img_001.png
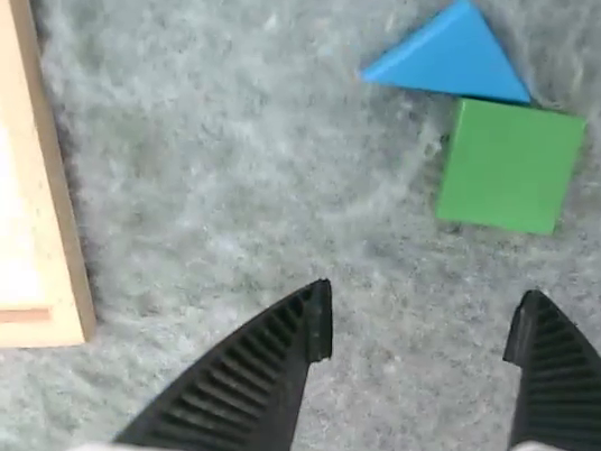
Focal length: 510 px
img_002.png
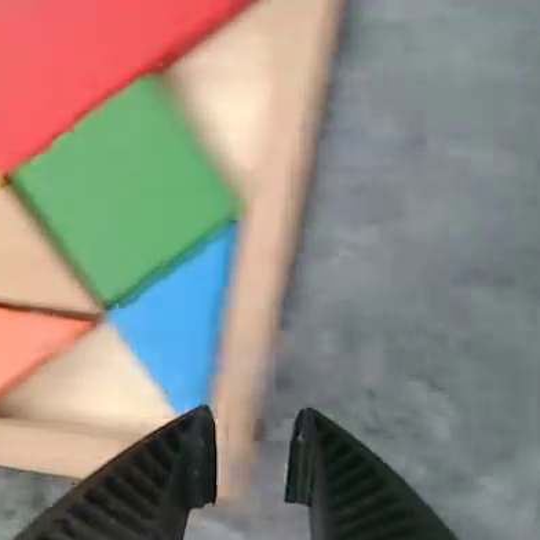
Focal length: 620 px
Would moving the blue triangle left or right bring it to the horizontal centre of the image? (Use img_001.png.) left
